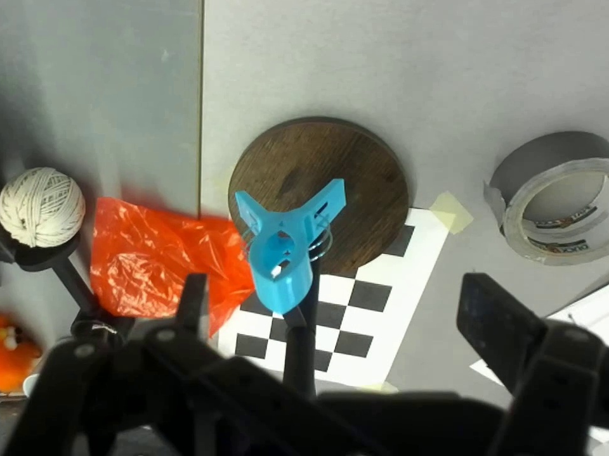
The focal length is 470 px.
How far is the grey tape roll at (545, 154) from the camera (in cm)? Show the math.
Physical size ≈ 10.7 cm
Edge pixels: (541, 137), (596, 257)
Size in the image = √((596 - 541)² + (257 - 137)²) = 132 px
Depth = focal length · physical size / size in the image = 470 · 10.7 / 132 = 38.1 cm
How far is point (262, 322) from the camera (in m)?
0.557
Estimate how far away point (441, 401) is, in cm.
9.5
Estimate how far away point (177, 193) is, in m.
0.470
